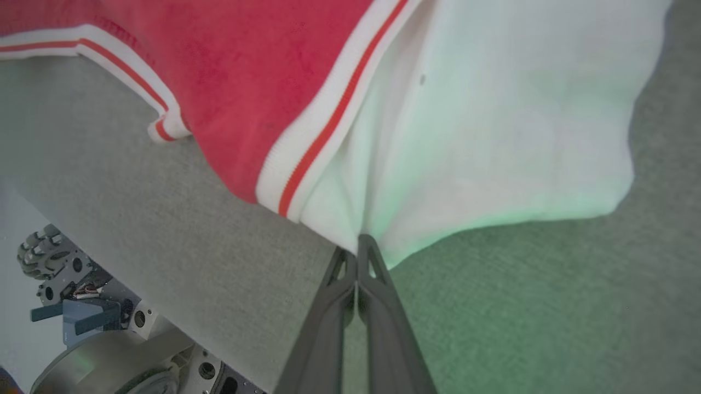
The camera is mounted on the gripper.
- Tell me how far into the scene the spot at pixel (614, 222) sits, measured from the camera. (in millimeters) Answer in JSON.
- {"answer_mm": 90}
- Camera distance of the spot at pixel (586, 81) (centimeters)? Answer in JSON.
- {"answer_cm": 8.1}
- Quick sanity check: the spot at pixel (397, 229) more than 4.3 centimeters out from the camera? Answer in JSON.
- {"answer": true}
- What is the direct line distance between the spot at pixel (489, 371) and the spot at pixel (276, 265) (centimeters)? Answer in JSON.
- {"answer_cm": 10.0}
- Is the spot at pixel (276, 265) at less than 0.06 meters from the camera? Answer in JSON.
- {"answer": false}
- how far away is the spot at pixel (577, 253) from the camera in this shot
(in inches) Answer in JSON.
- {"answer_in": 3.7}
